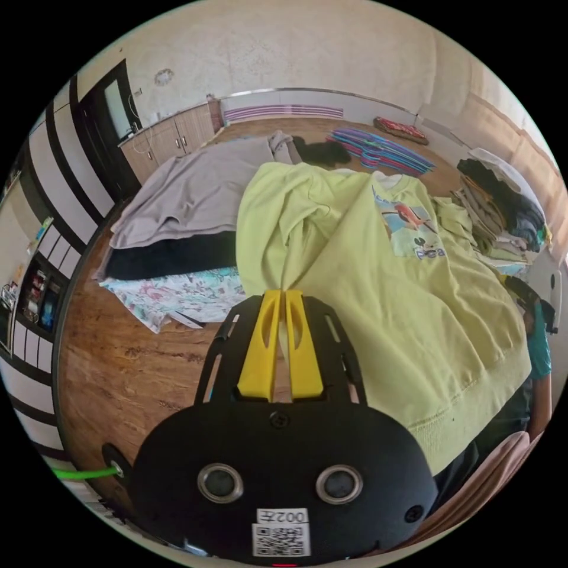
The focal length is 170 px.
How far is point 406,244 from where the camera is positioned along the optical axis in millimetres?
241

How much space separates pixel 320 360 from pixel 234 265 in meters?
0.245

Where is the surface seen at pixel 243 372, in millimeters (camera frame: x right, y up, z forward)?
(-19, -37, 66)

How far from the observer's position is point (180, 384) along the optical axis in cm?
62.6

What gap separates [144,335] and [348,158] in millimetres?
1309

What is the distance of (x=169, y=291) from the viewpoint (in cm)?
33.9

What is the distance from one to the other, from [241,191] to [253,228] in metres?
0.126

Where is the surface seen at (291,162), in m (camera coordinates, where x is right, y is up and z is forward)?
(0.014, 0.344, 0.382)

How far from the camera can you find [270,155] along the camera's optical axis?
368 mm

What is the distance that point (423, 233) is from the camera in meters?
0.248

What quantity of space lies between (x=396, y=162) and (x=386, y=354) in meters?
0.734

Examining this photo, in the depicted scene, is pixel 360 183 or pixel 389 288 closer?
pixel 389 288

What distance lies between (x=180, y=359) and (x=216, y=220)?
29.36 inches

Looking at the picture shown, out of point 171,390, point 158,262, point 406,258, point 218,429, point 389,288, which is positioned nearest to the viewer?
point 218,429

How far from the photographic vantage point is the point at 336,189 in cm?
30.6

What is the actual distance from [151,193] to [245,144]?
388mm

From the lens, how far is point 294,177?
0.861ft

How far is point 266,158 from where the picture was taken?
0.373 metres

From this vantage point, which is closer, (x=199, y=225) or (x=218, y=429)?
(x=218, y=429)

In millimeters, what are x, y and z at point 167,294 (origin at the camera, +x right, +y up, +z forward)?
(-292, -17, 350)

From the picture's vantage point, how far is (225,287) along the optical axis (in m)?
0.341

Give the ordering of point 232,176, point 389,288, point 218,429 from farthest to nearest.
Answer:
point 232,176 → point 389,288 → point 218,429

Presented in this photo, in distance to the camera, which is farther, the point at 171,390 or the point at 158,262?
the point at 171,390
